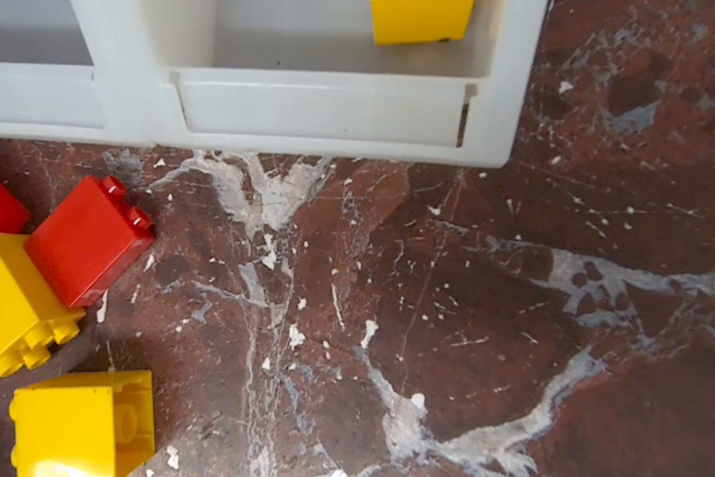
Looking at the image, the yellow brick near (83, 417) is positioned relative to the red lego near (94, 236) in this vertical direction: down.
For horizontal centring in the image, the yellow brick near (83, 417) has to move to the right.
